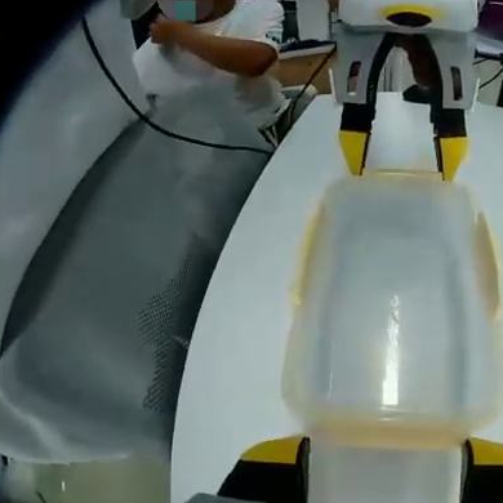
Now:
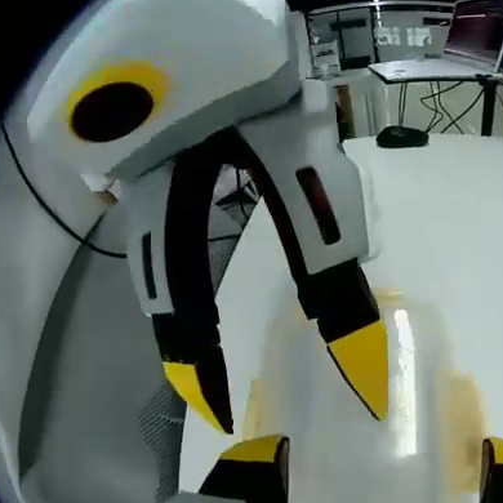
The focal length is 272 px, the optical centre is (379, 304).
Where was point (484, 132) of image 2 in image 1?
[500, 103]
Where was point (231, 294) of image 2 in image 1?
[265, 194]
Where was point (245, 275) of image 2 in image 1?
[280, 181]
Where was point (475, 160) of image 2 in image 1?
[491, 123]
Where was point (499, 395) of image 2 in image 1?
out of view
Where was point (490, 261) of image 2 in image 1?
out of view
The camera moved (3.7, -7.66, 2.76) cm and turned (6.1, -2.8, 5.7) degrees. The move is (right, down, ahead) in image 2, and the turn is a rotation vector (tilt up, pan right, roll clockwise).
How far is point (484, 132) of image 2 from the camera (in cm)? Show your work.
Match in image 1: (500, 103)
Lens distortion: too large to triangulate
Depth ≈ 66.7 cm
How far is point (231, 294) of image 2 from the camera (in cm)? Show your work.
Match in image 1: (265, 194)
Lens distortion: too large to triangulate
Depth ≈ 28.3 cm
